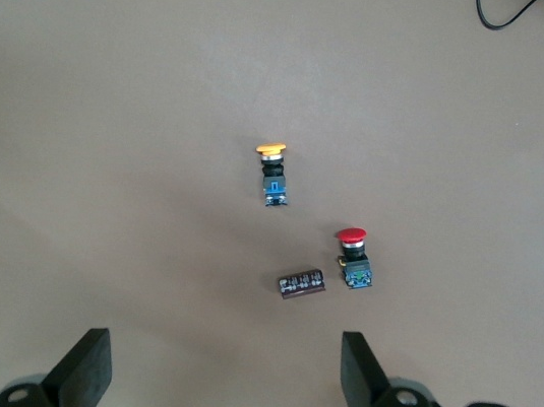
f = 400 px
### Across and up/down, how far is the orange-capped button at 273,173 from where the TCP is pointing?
4cm to the right, 5cm up.

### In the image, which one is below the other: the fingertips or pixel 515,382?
Pixel 515,382.

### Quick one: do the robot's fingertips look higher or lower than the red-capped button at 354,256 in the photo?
Lower.

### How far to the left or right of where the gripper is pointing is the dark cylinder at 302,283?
8cm to the right.

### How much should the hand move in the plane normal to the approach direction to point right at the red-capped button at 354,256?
15cm to the right, 6cm down.

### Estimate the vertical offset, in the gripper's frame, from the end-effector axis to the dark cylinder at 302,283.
10cm down.

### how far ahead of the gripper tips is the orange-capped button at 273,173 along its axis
36cm.

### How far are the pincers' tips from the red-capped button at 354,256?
40cm.

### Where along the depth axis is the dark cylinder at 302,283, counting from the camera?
54cm.

